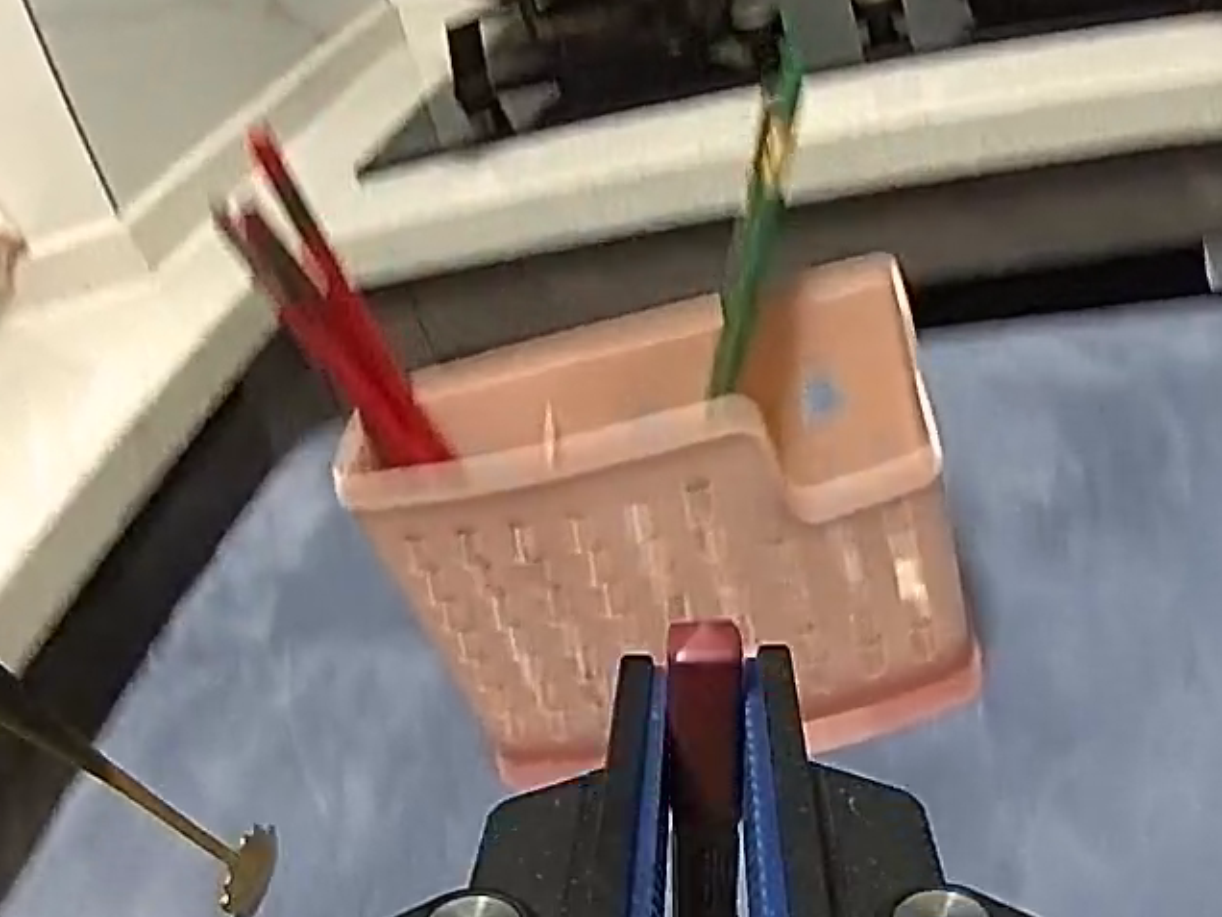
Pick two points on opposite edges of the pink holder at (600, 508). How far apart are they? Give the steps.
Real span ≈ 17.7 cm
Edges: (416, 611), (941, 478)
Apparent span = √((941 − 416)² + (611 − 478)²) = 542 px
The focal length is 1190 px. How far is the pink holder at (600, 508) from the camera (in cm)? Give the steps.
Depth = focal length × real span / apparent span = 1190 × 17.7 / 542 = 38.9 cm
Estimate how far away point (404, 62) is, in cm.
124.0
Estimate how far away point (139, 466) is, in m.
0.67
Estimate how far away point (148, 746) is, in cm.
50.5
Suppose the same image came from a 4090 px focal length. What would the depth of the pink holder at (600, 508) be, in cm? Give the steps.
Depth = focal length × real span / apparent span = 4090 × 17.7 / 542 = 133.6 cm
